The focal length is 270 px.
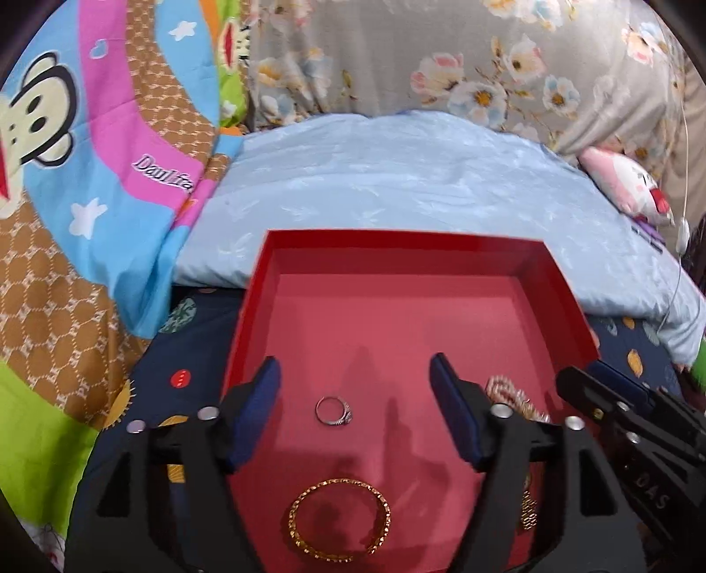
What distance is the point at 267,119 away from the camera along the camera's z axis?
0.813 metres

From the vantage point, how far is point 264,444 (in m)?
0.144

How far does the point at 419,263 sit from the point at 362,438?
5.68 inches

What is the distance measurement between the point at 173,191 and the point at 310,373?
0.303 metres

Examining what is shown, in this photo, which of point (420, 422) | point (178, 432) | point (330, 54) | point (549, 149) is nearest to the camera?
point (178, 432)

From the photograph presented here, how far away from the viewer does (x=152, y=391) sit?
6.82 inches

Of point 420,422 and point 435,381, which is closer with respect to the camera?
point 435,381

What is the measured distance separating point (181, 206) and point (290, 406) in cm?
28.5

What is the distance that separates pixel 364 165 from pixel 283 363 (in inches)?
15.75

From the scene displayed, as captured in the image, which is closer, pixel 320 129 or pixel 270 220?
pixel 270 220

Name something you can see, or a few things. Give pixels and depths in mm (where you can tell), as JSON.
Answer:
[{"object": "gold bangle", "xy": [340, 520]}, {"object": "light blue pillow", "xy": [419, 176], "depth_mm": 430}, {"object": "red open box", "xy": [260, 260], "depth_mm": 179}, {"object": "pearl bracelet", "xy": [503, 388]}, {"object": "silver ring", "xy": [334, 411]}, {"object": "floral quilt", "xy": [441, 53]}]

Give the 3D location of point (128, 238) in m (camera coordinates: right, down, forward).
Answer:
(-0.242, -0.052, 0.214)

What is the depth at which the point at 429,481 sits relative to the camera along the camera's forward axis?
5.10 inches

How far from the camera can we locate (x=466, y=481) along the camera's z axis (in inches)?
5.01

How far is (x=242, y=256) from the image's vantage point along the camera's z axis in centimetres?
24.9

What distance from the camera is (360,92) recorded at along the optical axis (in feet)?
2.481

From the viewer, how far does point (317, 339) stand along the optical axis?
0.194m

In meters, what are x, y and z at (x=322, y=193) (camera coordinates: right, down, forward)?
(-0.042, -0.126, 0.352)
